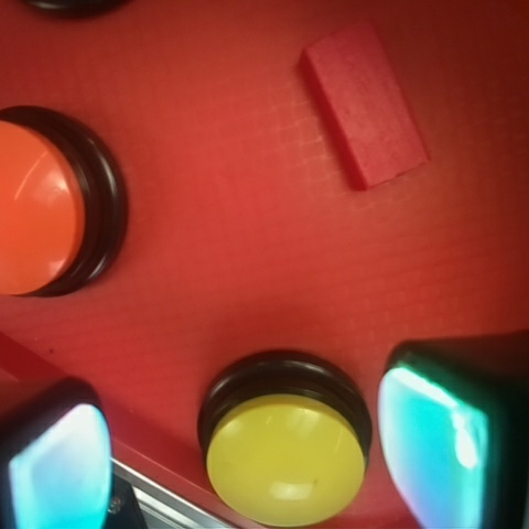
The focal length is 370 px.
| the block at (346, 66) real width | 3.2cm |
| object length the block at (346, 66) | 6.1cm |
